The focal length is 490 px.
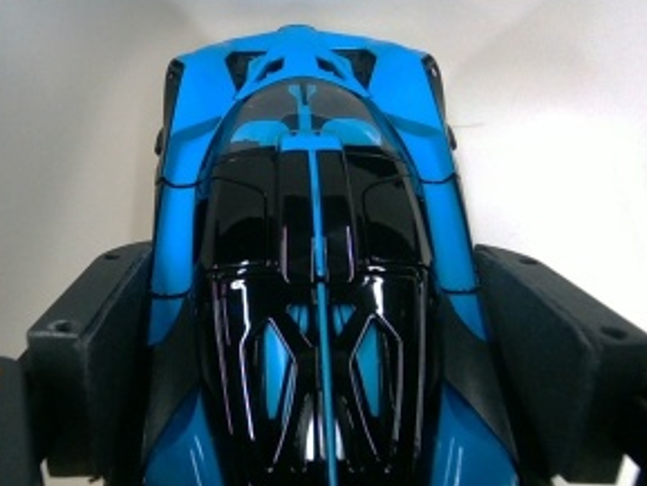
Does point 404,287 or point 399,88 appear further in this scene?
point 399,88

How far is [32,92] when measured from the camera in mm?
202

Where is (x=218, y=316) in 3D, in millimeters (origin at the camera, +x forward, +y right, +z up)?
(73, -16, -11)

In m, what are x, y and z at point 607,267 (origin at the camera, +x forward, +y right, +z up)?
(0.191, 0.103, -0.009)

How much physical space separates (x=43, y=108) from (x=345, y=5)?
140 mm

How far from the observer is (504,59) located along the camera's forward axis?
206 millimetres

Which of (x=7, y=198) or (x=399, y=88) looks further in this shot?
(x=7, y=198)

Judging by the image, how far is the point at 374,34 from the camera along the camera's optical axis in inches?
8.18

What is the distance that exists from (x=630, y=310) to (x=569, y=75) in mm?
93

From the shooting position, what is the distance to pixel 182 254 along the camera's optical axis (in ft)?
0.268

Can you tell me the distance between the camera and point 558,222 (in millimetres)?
194

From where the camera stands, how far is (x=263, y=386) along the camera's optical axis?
6.9cm

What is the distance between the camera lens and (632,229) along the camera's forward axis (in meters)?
0.194

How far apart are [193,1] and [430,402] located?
0.666ft

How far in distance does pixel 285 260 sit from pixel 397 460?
1.26 inches

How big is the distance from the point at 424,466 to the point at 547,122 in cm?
17.0

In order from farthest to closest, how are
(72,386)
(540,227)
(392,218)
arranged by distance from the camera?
(540,227) > (392,218) > (72,386)

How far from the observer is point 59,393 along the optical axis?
2.35 inches

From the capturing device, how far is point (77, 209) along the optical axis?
19.4 centimetres

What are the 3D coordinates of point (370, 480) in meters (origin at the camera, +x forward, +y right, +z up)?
(0.067, 0.006, -0.032)

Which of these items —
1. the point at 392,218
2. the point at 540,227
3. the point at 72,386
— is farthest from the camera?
the point at 540,227

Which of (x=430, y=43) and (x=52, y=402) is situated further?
(x=430, y=43)

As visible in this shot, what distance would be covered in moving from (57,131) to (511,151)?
0.621 feet
